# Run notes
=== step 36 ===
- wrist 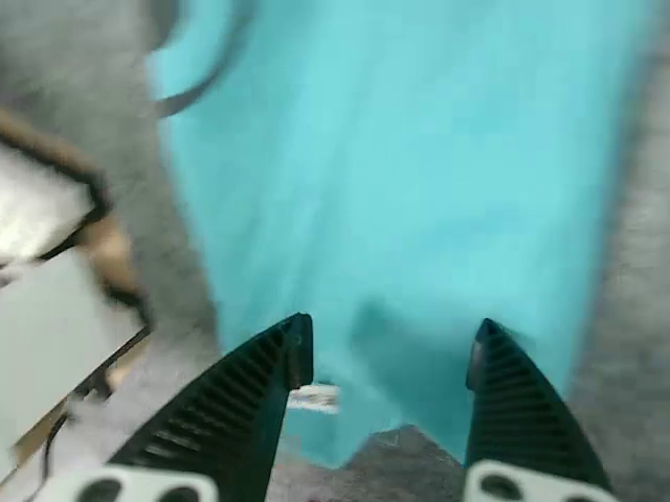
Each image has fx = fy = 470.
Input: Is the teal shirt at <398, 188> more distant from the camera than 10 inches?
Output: no
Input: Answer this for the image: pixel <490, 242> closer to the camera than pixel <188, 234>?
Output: yes
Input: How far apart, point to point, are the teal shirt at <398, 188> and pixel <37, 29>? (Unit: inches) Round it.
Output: 5 inches
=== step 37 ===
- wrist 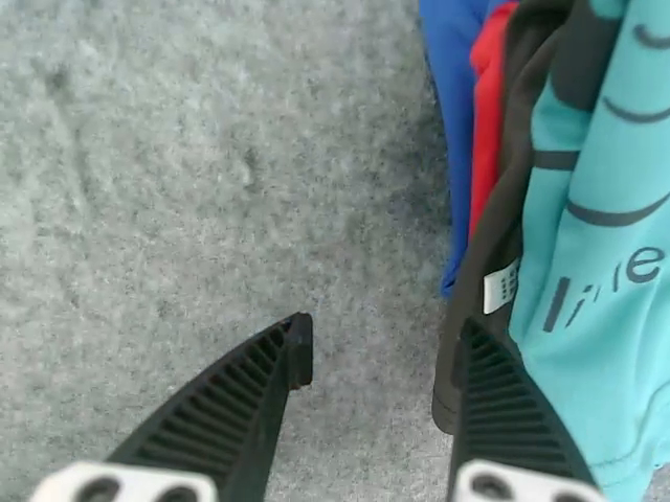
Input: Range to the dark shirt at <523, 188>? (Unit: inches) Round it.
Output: 5 inches
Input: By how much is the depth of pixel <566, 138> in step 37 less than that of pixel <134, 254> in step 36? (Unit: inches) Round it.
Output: 3 inches
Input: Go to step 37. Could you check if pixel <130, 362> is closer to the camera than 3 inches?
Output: no
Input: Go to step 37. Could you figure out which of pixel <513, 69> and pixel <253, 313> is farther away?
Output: pixel <253, 313>
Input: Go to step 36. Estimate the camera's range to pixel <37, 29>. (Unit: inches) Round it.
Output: 6 inches
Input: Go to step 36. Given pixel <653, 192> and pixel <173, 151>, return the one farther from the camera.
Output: pixel <173, 151>
